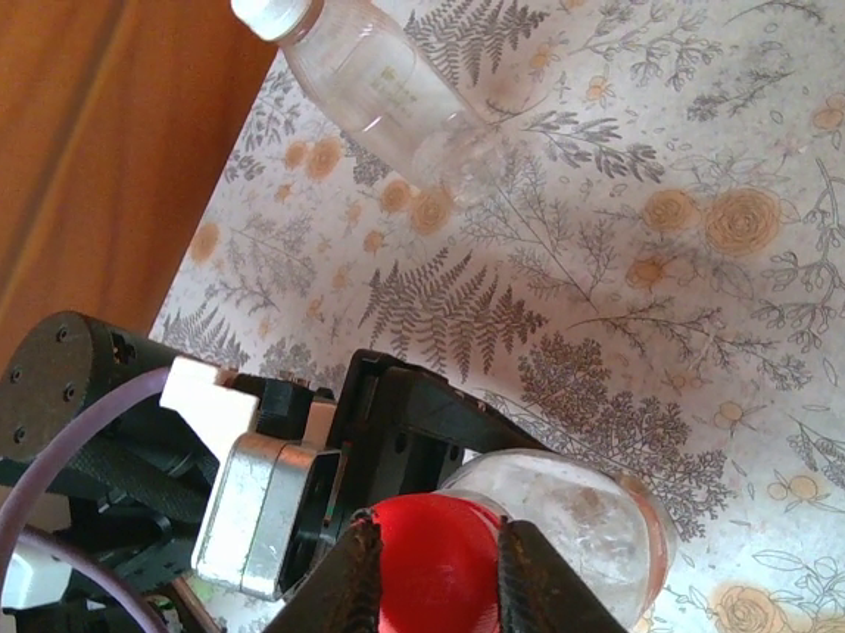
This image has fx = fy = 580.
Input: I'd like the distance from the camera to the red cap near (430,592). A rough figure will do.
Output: about 0.10 metres
